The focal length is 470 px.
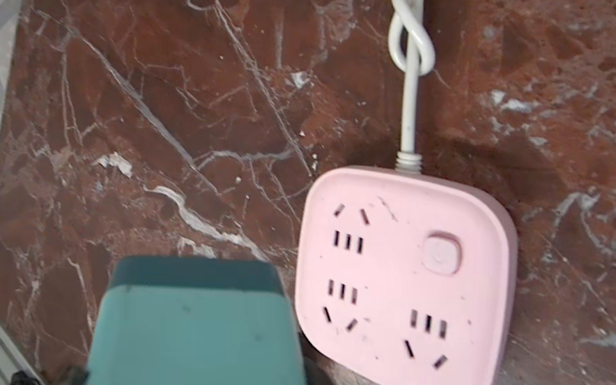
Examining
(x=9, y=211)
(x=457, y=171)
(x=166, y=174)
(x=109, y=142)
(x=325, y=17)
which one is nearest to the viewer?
(x=457, y=171)

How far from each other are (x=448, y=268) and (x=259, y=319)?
0.161 meters

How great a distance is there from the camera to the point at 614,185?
9.63 inches

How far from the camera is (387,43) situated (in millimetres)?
280

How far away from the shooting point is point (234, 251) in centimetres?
34.0

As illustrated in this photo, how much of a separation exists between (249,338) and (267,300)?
11 mm

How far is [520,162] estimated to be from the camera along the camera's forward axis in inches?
10.17

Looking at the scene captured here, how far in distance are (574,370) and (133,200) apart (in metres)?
0.296

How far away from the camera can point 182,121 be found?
35.4 cm

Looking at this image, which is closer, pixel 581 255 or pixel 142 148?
pixel 581 255

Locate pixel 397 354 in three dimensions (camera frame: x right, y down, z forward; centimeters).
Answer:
(3.9, 7.2, 26.1)

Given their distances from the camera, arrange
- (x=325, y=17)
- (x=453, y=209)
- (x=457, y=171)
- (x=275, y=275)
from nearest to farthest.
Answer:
(x=275, y=275) < (x=453, y=209) < (x=457, y=171) < (x=325, y=17)

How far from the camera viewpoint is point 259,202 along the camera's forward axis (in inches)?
12.86

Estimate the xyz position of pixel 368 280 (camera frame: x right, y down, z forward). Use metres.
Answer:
(0.027, 0.040, 0.264)

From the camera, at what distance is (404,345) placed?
0.260m

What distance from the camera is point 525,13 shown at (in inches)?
9.83

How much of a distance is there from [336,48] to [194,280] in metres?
0.217

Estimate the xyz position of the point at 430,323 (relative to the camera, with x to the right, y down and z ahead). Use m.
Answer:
(0.052, 0.055, 0.253)

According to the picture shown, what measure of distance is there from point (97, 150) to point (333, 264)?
253mm

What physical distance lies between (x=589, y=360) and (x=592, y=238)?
0.050 m

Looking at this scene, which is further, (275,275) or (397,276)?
(397,276)

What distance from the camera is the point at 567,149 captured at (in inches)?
9.83

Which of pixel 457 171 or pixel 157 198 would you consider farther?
pixel 157 198
